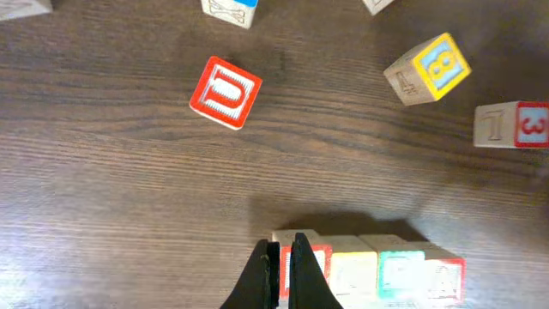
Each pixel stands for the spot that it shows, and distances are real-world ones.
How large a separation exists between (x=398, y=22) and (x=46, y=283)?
282 mm

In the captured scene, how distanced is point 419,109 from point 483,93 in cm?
5.6

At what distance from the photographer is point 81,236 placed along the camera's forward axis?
6.57 inches

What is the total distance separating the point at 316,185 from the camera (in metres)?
0.190

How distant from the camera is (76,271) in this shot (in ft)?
0.550

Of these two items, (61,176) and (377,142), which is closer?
(61,176)

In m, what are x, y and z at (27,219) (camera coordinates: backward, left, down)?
(-0.161, 0.145, 0.038)

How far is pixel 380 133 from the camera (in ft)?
0.643

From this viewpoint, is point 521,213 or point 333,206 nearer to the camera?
point 333,206

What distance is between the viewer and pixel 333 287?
16.4 centimetres

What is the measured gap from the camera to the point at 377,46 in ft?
0.630

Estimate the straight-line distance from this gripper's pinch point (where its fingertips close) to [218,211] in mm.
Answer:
92

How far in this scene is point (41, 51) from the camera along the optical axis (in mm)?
157

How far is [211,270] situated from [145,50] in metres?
0.144

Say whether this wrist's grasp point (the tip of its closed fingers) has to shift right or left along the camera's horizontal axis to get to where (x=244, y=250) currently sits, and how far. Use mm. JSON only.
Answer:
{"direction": "left", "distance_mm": 20}

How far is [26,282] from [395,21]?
0.944 feet

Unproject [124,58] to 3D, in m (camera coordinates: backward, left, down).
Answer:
(-0.165, 0.090, -0.057)

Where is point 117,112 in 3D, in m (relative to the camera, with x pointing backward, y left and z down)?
(-0.166, 0.095, -0.026)

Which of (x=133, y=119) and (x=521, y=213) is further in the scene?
(x=521, y=213)

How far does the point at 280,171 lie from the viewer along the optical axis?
0.185 meters

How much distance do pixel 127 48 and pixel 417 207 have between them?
222mm

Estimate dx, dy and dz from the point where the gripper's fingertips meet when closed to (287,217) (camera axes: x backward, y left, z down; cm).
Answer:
(-9.3, -0.9, 0.8)

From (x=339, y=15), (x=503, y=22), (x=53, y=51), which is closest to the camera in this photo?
(x=53, y=51)

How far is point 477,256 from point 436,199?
61mm

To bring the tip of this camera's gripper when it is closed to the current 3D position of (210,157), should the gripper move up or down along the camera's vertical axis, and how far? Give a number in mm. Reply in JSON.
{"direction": "up", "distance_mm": 32}

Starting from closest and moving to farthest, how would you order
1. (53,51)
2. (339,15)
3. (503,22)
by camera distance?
(53,51) < (339,15) < (503,22)

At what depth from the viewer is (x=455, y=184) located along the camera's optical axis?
209 millimetres
